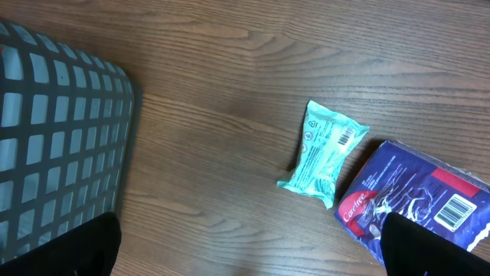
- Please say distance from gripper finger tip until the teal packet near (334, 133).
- Around 26.2 cm, I'd say.
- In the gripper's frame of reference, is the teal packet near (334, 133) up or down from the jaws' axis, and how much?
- You'd move 6.5 cm down.
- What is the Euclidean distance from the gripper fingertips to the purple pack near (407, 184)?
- approx 24.8 cm
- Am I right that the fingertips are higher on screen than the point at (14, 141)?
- No.
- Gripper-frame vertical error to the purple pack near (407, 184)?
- Shift 9.0 cm down.
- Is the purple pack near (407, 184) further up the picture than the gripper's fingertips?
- Yes.
